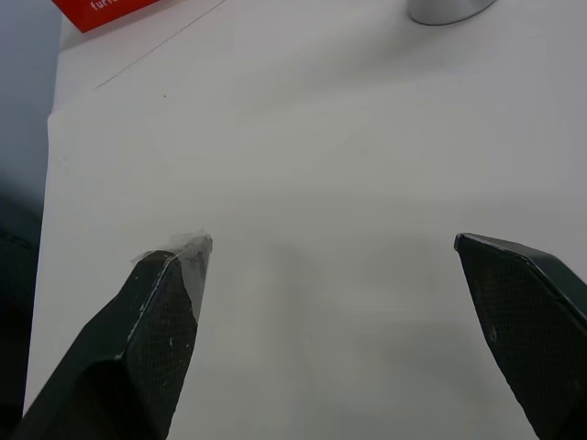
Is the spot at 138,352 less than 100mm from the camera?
Yep
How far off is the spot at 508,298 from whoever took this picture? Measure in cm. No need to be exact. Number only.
8
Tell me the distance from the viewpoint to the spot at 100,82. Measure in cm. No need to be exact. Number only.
38
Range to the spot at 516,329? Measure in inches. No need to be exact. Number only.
3
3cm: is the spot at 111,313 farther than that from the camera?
Yep
